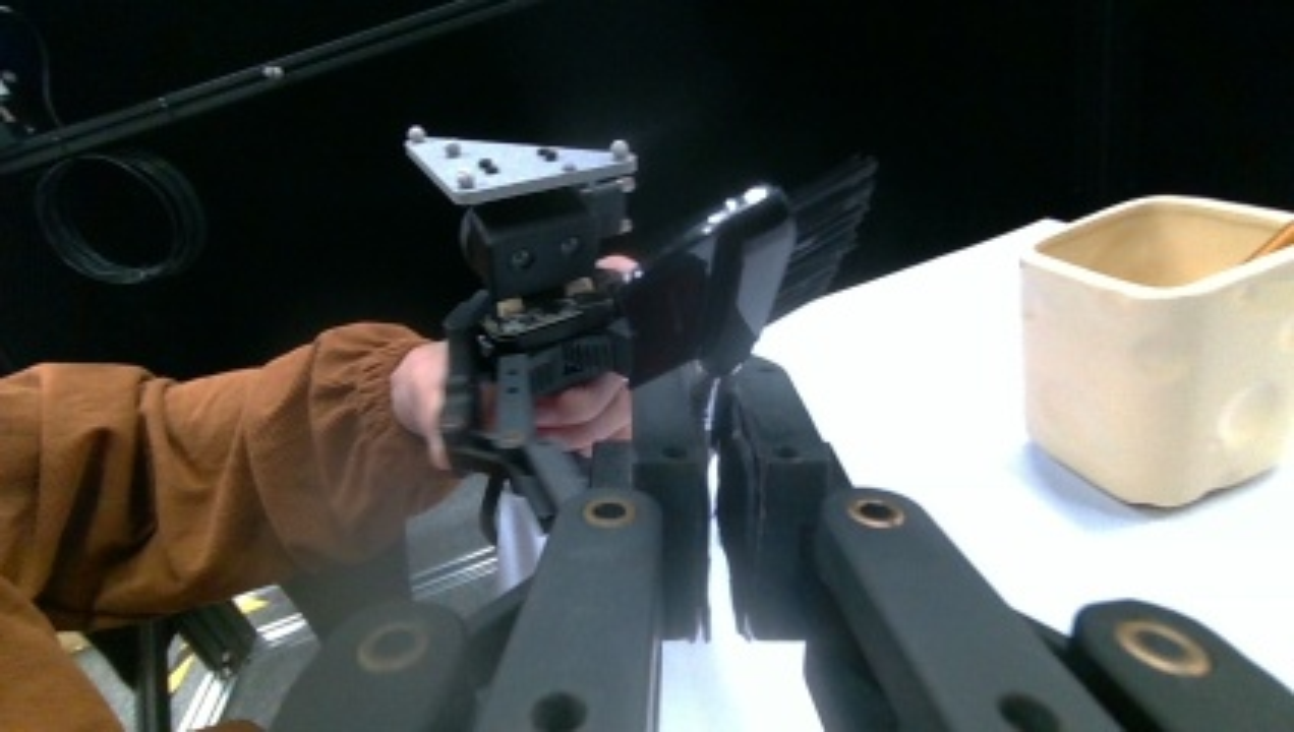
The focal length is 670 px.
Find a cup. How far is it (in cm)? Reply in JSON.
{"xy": [1161, 352], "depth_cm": 24.8}
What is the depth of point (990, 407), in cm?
38.2
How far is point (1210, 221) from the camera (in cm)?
28.6
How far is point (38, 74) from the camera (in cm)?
79.2
